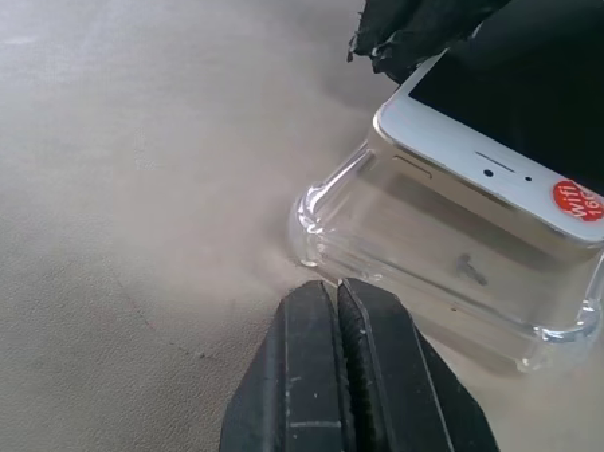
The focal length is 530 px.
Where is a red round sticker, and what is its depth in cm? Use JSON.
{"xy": [575, 200], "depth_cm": 10.6}
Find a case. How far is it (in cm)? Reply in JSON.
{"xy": [504, 301], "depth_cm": 10.9}
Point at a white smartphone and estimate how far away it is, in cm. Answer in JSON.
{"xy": [524, 124], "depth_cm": 11.8}
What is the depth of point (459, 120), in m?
0.115
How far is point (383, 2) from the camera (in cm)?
11.3
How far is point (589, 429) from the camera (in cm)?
9.6
